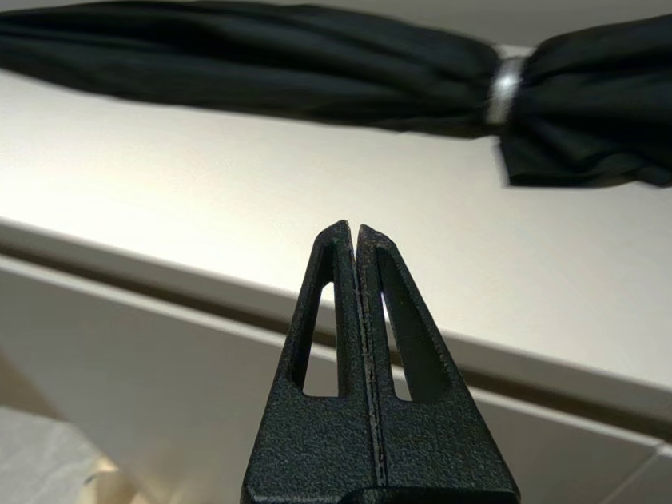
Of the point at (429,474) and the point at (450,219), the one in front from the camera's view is the point at (429,474).
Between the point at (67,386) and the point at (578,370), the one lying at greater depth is the point at (67,386).
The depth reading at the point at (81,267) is 0.32 m.
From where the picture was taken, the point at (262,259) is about 0.28 m away.
